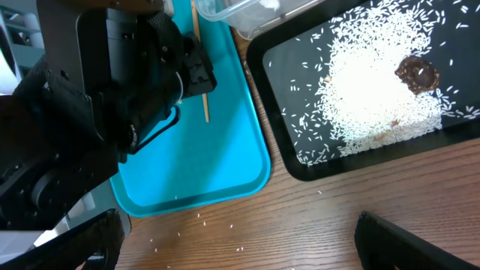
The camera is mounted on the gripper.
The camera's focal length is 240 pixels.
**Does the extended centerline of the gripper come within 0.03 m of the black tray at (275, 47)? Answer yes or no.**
no

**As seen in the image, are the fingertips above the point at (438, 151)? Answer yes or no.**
no

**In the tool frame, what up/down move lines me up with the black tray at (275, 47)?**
up by 4.2 cm

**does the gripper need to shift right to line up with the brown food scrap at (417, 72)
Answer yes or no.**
yes

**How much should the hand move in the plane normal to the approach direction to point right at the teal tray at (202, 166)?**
left by 5.7 cm; down by 13.5 cm

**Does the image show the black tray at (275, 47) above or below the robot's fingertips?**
above

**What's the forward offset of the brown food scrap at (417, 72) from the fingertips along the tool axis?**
about 19.0 cm

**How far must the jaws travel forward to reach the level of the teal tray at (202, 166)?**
about 25.8 cm

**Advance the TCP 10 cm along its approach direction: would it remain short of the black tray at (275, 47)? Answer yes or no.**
yes

